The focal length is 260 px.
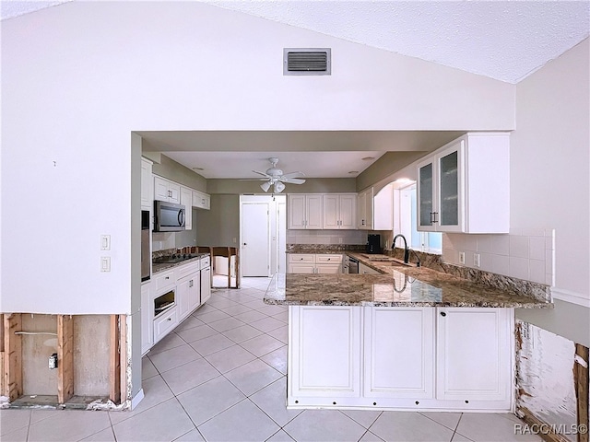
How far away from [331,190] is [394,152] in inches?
83.3

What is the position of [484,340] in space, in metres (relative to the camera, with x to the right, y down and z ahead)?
(1.40, 0.88, 1.92)

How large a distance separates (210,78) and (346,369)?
239 cm

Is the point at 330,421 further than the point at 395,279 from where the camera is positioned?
No

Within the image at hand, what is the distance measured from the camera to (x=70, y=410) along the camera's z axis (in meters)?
1.94

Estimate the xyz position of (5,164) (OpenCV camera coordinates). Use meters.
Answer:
(-2.15, -0.42, 1.93)

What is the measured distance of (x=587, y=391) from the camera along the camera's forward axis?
1461mm

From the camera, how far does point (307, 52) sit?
6.23 feet

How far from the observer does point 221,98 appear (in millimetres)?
1924

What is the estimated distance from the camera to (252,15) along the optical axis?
1900 mm

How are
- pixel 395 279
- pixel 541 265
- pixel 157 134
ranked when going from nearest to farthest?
pixel 541 265 < pixel 157 134 < pixel 395 279

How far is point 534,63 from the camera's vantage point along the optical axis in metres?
1.71

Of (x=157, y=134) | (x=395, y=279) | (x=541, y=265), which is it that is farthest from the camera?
(x=395, y=279)

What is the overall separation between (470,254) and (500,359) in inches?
34.0

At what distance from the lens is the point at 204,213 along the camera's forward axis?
617 cm

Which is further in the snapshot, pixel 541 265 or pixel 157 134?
pixel 157 134

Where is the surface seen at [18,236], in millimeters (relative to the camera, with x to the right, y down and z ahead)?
(-2045, 113, 1934)

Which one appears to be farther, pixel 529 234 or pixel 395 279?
pixel 395 279

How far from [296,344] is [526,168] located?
2074 mm

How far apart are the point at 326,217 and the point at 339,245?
2.24 ft

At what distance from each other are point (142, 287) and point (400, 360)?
7.94 feet

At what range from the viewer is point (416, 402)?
1.95 m

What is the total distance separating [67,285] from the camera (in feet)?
6.38
